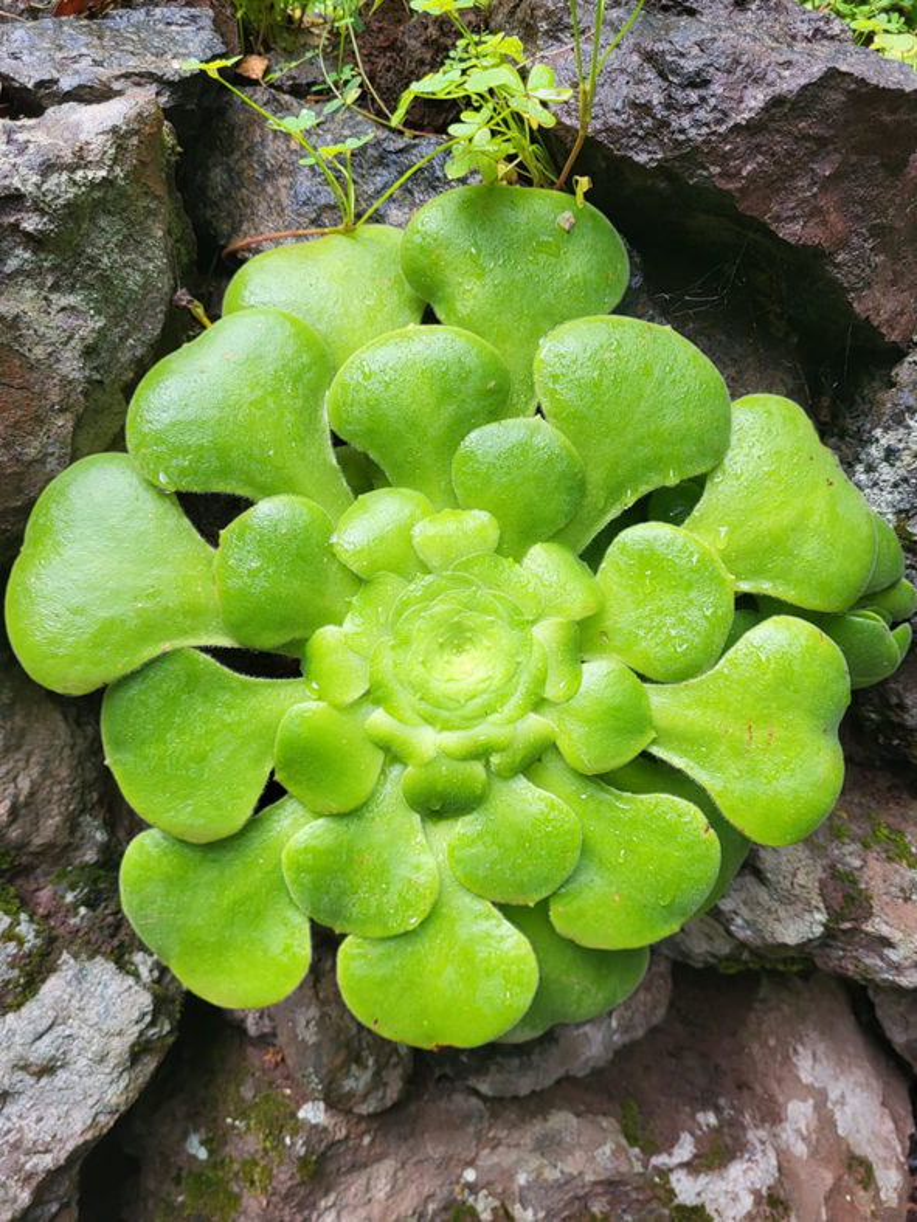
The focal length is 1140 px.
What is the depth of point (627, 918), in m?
0.40
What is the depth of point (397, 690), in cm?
40.4
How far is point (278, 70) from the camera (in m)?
0.51
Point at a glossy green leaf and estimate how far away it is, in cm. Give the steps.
Location: (629, 411)
Edges: (610, 318), (647, 489)
Span in pixels = sqrt((647 - 610)**2 + (489 - 318)**2) = 175 px
Actual span ~ 6.2 cm
Depth = focal length * actual span / span in pixels = 1140 * 6.2 / 175 = 40.4 cm
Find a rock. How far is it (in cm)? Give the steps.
Location: (290, 189)
Edges: (188, 174), (439, 171)
Span in pixels = sqrt((439 - 188)**2 + (174 - 171)**2) = 251 px
Actual span ~ 10.9 cm
Depth = focal length * actual span / span in pixels = 1140 * 10.9 / 251 = 49.5 cm
